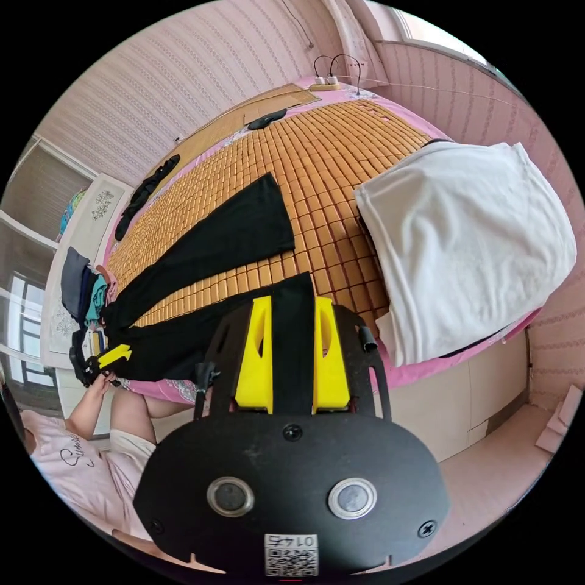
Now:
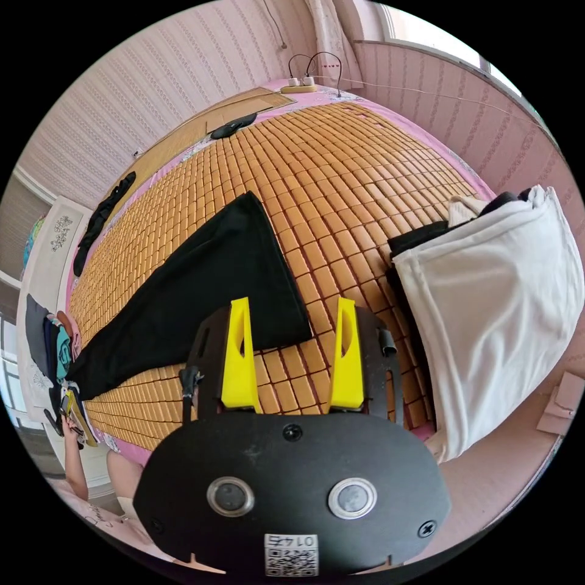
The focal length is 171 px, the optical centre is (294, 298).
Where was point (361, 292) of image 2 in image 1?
[342, 224]
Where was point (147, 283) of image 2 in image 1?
[192, 230]
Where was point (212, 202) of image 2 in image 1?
[248, 175]
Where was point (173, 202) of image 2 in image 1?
[218, 175]
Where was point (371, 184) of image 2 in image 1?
[365, 161]
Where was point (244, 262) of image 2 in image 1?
[267, 209]
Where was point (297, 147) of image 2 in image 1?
[314, 137]
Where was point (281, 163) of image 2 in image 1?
[301, 148]
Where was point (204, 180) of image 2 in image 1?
[243, 160]
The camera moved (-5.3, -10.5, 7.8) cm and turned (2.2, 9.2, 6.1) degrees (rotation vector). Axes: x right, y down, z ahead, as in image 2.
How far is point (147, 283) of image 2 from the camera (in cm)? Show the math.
Same point in image 1: (192, 230)
Lens distortion: too large to triangulate
Estimated depth ≈ 26.5 cm
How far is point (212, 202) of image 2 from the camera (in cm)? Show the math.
Same point in image 1: (248, 175)
Lens distortion: too large to triangulate
Estimated depth ≈ 28.3 cm
